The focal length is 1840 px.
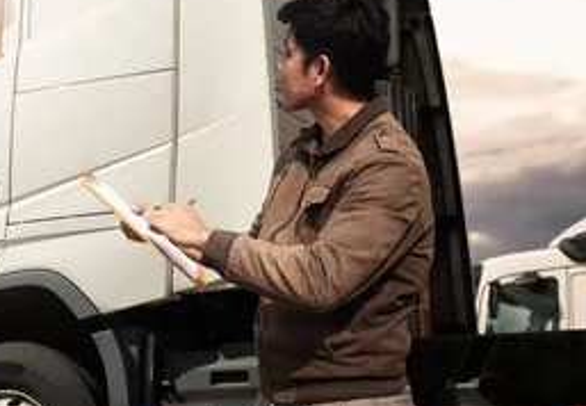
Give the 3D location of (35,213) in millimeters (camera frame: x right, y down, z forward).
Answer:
(-1222, 49, 8691)

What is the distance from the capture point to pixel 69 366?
866 centimetres

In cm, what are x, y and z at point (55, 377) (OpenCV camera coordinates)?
(-112, 82, 863)

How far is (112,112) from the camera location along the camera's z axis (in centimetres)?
849

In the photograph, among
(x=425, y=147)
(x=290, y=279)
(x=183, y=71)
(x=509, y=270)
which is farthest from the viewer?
(x=509, y=270)

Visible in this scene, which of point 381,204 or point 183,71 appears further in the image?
point 183,71

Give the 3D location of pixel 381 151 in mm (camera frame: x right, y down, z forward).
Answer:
(183, -106, 3817)

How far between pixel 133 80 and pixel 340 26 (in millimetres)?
4619

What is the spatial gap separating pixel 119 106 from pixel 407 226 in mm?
4855

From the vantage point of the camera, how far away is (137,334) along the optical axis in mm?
8462

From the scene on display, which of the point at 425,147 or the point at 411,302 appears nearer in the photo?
the point at 411,302

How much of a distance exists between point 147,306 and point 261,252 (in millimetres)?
4804

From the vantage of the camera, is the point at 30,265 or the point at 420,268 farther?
the point at 30,265

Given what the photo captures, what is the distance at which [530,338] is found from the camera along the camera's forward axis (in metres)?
8.14

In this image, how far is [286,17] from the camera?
13.3 ft

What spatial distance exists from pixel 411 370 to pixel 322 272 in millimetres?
4775

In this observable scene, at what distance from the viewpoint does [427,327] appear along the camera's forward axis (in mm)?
9356

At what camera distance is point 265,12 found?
8.24m

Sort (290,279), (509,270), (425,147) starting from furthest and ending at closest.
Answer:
(509,270)
(425,147)
(290,279)

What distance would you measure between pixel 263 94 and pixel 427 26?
6.78 feet

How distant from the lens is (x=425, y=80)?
10.00 meters

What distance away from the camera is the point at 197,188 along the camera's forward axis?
8.21 metres

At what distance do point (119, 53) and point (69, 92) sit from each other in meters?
0.31
